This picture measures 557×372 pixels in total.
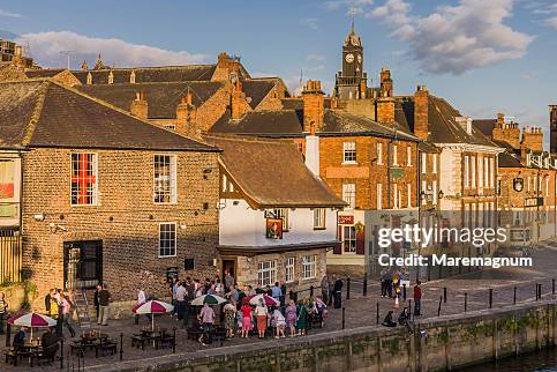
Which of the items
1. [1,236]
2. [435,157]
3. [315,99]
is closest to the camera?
[1,236]

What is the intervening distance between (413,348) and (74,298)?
44.5ft

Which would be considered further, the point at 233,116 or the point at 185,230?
the point at 233,116

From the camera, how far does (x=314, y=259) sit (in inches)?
1906

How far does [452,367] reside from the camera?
39254 millimetres

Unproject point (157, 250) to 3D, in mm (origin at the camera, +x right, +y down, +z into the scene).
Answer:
(-5261, 2780, 40986)

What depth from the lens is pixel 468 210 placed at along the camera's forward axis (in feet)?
247

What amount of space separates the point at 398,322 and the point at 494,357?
6898 millimetres

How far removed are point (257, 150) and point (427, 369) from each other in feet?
53.2

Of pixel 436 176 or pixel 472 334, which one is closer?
pixel 472 334

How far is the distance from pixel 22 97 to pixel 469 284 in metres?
28.6

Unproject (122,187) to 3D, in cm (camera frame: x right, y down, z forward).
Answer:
(-655, 7, 3965)

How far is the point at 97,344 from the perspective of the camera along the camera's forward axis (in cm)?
2965

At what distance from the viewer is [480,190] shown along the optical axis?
3081 inches

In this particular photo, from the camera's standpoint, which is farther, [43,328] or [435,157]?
[435,157]

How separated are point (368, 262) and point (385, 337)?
2325 cm

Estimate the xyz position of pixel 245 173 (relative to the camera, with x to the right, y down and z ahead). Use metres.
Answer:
(-1.64, -0.60, 46.11)

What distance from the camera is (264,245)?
4444 cm

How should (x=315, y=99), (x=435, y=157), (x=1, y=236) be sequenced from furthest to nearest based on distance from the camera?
(x=435, y=157) > (x=315, y=99) > (x=1, y=236)

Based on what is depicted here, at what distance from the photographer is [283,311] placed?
3627cm

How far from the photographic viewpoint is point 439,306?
41118mm

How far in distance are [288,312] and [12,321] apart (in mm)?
10217

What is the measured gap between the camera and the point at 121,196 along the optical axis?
1558 inches
